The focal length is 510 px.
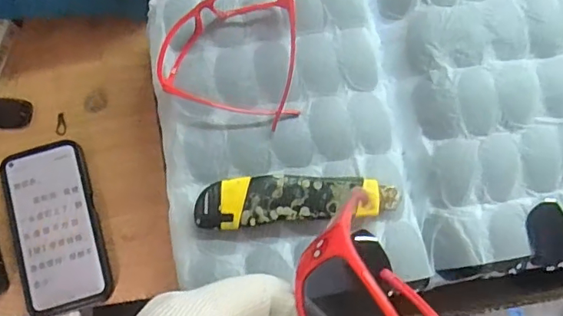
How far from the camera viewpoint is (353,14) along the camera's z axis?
449 millimetres

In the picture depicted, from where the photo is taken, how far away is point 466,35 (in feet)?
1.429

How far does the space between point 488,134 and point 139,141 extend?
0.336 meters

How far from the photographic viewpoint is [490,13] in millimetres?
441

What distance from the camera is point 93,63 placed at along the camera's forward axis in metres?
0.548

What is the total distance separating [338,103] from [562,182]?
195 millimetres

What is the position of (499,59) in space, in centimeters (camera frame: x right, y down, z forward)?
(18.6, -8.4, 43.8)

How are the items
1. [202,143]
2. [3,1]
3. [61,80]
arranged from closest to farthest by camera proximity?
[202,143] < [3,1] < [61,80]

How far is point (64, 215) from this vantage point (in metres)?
0.505

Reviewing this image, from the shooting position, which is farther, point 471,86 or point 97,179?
point 97,179

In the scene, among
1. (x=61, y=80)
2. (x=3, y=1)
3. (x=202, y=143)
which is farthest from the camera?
(x=61, y=80)

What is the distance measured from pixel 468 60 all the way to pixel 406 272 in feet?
0.609

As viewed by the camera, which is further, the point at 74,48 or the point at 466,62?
the point at 74,48

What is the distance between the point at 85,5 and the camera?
1.627 feet

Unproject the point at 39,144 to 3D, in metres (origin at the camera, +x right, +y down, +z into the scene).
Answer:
(-0.250, -0.014, 0.531)

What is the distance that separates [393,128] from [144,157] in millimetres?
254

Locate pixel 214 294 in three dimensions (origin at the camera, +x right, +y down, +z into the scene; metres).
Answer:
(-0.024, 0.050, 0.187)

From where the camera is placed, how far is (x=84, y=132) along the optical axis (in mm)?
538

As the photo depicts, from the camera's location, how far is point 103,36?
1.806ft

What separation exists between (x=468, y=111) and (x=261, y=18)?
0.635 feet

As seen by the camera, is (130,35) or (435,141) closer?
(435,141)

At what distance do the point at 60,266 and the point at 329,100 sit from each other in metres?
0.303

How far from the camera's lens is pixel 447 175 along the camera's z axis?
0.424m
